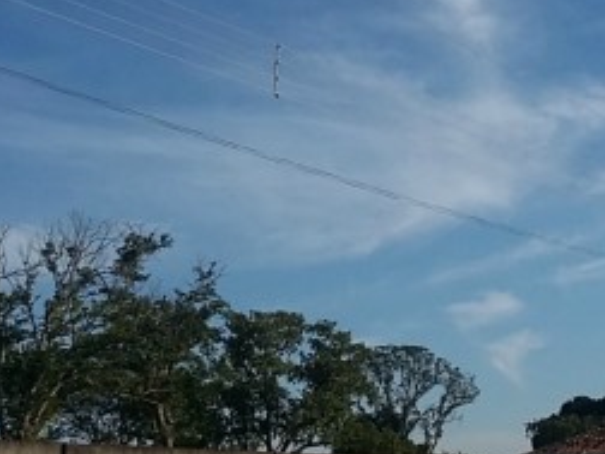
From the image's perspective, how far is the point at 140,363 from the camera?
150ft

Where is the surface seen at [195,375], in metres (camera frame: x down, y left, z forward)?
(5.21, 3.70, 49.69)

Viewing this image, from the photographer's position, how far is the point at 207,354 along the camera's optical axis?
166ft

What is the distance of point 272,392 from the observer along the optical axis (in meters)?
55.1

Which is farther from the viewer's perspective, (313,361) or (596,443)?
(313,361)

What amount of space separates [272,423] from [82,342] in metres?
14.2

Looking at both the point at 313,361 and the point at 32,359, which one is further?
the point at 313,361

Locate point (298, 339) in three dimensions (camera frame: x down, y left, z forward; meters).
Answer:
(4.53, 0.12, 56.62)

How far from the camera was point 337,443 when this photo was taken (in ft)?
180

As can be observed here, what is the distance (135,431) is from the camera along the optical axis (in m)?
47.7

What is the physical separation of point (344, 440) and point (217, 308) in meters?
9.01

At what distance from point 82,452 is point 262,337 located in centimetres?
3361

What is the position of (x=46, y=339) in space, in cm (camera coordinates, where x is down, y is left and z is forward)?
(337, 760, 4284)

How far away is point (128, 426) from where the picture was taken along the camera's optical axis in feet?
155

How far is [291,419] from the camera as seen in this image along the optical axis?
5564cm

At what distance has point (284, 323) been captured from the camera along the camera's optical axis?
56029 millimetres

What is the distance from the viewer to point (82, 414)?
45206 millimetres

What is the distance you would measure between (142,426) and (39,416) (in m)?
5.90

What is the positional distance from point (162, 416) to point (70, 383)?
4.97 metres

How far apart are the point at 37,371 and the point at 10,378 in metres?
0.82
